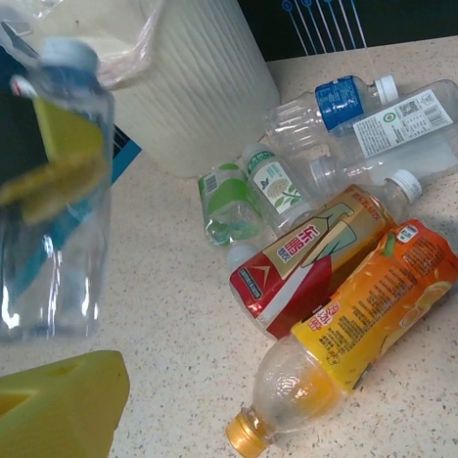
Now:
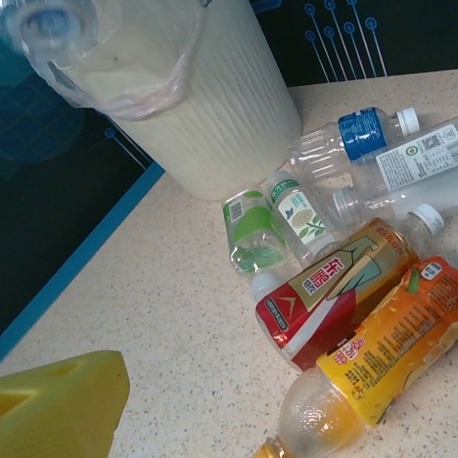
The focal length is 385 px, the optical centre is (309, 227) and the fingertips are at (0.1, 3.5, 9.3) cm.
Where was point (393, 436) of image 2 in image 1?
[370, 402]
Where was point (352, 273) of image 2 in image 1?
[328, 239]
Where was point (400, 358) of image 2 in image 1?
[376, 322]
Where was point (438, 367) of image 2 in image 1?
[416, 333]
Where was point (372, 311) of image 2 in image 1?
[348, 277]
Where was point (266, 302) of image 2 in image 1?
[240, 272]
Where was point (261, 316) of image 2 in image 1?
[235, 286]
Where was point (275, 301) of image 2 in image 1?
[249, 271]
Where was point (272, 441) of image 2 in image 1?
[247, 411]
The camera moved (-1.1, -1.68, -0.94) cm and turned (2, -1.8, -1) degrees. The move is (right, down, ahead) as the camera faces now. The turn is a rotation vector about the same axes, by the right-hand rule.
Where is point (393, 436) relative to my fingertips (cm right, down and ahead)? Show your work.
Match in image 1: (370, 402)
Lens distortion: small, but there's too little parallax to triangulate reliably
Depth ≈ 28.1 cm
Right of the camera ≈ 6.2 cm
Down from the camera ≈ 15.5 cm
Offset = (right, down, depth) - fingertips = (6.2, 15.5, 28.1) - (0.1, 3.5, 9.3) = (6.1, 12.0, 18.8) cm
Would closing now pinch that exact spot? no
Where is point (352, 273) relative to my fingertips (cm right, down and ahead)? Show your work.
Match in image 1: (328, 239)
Lens distortion: small
Corrected for the turn = (328, 239) rotated by (-2, 1.8, 1) degrees = (340, 253)
Parallax in y = 253 - 273 = -20 px
Pixels from centre = 253 - 227 = 26 px
Depth = (focal length · move down - pixels from centre · move ahead) / parallax = (385 · (-1.68) - 26 · (-0.94)) / (-20) = (-646.8 - (-24.44)) / (-20) = -622.36 / (-20) = 31.1 cm
Right of the camera = (x - centre x) · depth / focal length = (352 - 309) · 31.1 / 385 = 3.5 cm
Down from the camera = (y - centre y) · depth / focal length = (273 - 227) · 31.1 / 385 = 3.7 cm
Offset = (right, down, depth) - fingertips = (3.5, 3.7, 31.1) - (0.1, 3.5, 9.3) = (3.4, 0.2, 21.8) cm
Would closing now pinch that exact spot? no
